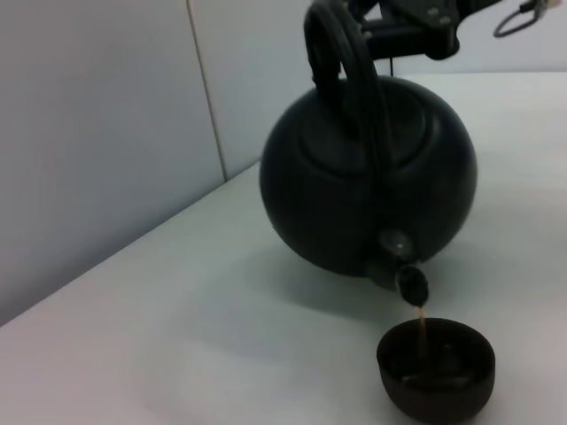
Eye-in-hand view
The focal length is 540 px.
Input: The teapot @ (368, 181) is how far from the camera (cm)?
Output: 26.4
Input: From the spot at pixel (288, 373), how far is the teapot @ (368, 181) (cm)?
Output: 11.0
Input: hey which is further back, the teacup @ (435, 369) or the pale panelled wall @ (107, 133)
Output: pale panelled wall
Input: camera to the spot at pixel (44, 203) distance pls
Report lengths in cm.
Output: 39.9
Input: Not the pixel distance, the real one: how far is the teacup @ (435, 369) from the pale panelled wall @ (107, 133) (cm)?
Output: 30.4
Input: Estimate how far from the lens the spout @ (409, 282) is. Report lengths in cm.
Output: 24.0
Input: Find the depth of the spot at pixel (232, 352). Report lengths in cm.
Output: 31.1
